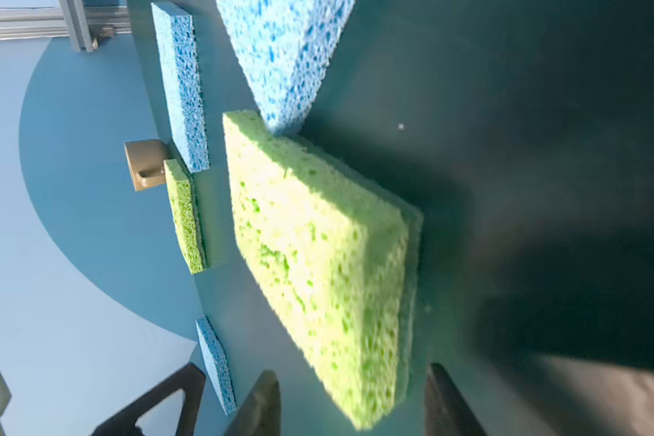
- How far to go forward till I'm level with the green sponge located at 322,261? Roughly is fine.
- 3 cm along the approach axis.
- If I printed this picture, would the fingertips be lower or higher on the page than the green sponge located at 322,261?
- In the picture, the fingertips appear lower than the green sponge located at 322,261.
